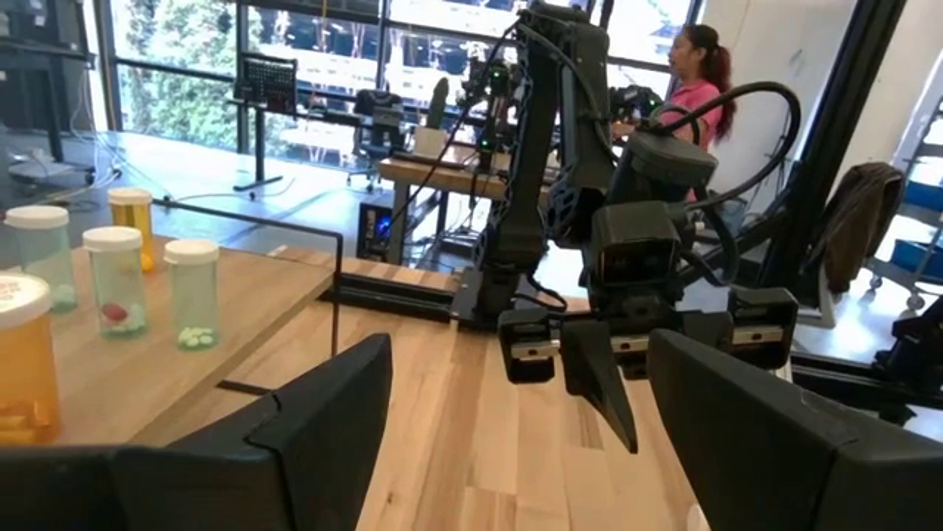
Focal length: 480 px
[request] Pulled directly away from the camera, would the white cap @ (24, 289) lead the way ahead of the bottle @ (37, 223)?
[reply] no
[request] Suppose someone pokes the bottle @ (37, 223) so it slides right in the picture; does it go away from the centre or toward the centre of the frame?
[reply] toward the centre
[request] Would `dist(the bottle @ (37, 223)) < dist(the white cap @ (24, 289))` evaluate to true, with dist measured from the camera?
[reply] no
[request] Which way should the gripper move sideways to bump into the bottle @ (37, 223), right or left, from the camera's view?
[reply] left
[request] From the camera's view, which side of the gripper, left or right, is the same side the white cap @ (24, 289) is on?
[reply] left
